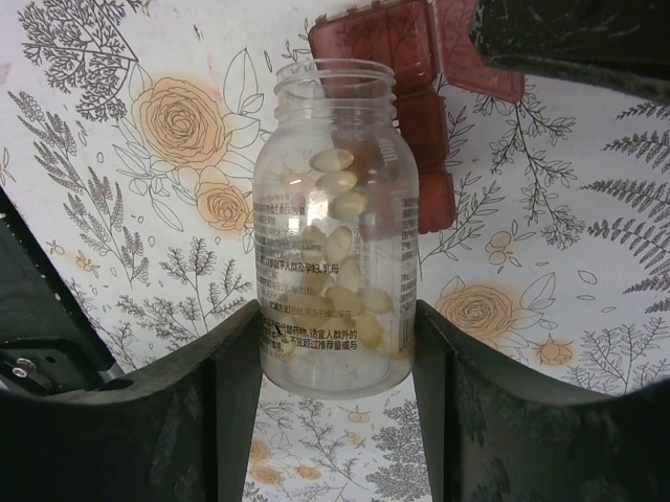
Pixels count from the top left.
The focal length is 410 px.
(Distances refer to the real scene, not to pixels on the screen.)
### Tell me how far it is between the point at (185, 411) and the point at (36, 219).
~20.2 cm.

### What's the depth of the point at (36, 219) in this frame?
~21.6 cm.

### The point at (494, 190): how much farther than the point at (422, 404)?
~5.9 cm.

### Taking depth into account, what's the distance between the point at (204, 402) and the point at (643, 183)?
~18.8 cm.

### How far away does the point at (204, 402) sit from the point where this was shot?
~8.1 cm.

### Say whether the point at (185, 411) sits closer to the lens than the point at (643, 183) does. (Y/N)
Y.

